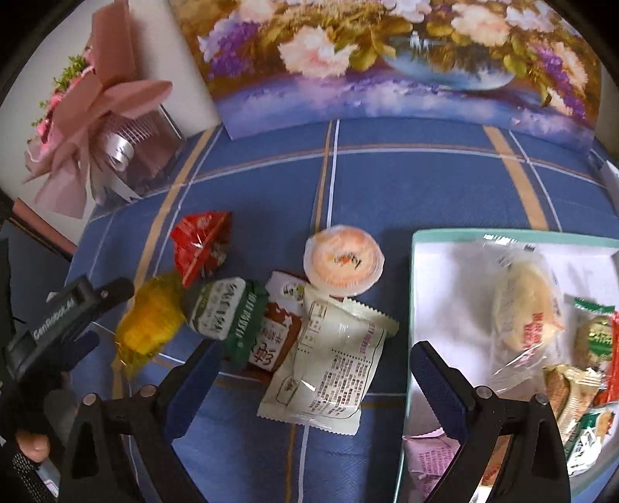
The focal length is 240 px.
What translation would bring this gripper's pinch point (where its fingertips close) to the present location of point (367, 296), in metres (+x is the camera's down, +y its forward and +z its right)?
(-0.020, 0.034, 0.037)

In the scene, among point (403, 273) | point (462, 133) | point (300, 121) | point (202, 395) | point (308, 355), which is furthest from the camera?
point (300, 121)

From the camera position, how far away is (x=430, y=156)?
0.20 metres

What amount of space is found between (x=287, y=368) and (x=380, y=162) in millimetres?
199

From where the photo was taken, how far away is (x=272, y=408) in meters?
0.12

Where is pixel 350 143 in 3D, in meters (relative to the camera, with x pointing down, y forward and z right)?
(-0.141, 0.231, 0.041)

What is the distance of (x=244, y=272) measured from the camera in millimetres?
198

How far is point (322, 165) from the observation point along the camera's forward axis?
0.741ft

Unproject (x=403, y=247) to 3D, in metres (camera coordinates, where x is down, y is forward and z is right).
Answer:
(-0.018, 0.170, 0.068)

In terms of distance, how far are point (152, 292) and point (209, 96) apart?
34.4 centimetres

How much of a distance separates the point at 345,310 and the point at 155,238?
0.26 meters

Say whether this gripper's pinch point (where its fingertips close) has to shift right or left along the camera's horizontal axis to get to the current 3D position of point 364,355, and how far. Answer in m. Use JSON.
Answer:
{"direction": "right", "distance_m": 0.029}

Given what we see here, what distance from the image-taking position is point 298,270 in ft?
0.61

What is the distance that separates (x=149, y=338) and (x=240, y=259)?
0.357 feet

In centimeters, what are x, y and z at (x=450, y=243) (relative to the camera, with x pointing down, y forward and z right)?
(-1.9, 14.1, 9.3)

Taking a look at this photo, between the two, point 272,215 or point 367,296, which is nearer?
point 367,296

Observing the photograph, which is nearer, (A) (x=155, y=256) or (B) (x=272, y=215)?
(B) (x=272, y=215)

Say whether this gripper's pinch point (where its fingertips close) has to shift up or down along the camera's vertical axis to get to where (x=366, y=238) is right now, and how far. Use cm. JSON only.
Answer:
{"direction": "up", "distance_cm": 5.7}

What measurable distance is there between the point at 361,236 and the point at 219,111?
0.28 metres

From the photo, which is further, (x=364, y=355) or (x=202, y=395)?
(x=364, y=355)

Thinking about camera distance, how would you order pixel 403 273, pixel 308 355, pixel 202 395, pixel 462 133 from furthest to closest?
pixel 462 133
pixel 403 273
pixel 308 355
pixel 202 395

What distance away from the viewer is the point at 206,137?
33.4cm

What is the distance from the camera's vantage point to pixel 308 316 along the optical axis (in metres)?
0.13

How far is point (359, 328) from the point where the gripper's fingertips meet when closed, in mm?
27

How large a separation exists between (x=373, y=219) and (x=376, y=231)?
1.2 centimetres

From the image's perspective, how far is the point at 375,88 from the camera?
8.19 inches

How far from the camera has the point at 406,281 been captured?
0.523ft
